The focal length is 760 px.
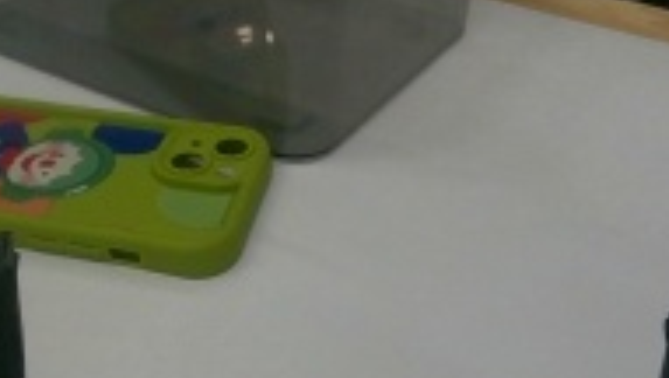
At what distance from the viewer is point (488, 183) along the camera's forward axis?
29.5 centimetres

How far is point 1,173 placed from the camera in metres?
0.26

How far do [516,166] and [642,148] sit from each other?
2.20 inches

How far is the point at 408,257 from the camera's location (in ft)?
0.84

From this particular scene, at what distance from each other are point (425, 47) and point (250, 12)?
0.11 meters

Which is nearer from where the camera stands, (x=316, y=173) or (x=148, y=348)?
(x=148, y=348)

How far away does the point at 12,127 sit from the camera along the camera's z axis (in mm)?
288

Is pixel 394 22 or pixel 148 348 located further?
pixel 394 22

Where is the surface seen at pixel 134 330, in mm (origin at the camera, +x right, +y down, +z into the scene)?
(-60, 43, 222)

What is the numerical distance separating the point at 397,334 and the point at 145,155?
0.12m

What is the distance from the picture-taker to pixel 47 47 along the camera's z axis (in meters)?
0.34

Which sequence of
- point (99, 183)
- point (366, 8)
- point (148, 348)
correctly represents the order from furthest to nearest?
point (366, 8) → point (99, 183) → point (148, 348)

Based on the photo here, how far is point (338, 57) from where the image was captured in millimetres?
284

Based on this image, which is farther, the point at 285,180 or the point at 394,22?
the point at 394,22

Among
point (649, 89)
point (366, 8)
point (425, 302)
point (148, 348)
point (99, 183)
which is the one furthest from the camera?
point (649, 89)

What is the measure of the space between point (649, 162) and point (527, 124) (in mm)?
50

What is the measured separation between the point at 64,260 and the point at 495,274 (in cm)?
14.2

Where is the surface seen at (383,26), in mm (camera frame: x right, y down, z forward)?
(18, -64, 307)

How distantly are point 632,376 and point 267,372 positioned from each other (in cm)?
10.4

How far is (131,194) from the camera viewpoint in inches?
10.20

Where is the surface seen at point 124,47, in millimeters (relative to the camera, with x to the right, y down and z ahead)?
(-87, -58, 311)

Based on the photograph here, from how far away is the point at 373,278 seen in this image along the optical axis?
24.9 cm

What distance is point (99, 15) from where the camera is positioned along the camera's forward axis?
0.31m
